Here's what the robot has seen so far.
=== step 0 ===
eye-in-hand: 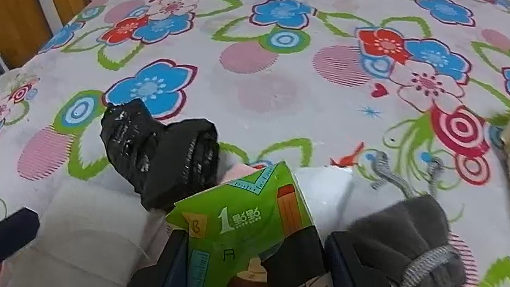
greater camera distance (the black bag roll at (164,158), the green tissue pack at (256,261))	The black bag roll.
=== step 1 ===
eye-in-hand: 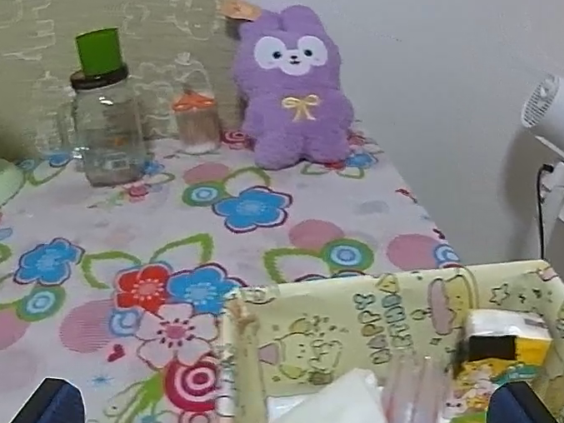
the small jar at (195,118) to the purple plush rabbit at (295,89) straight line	13.6 cm.
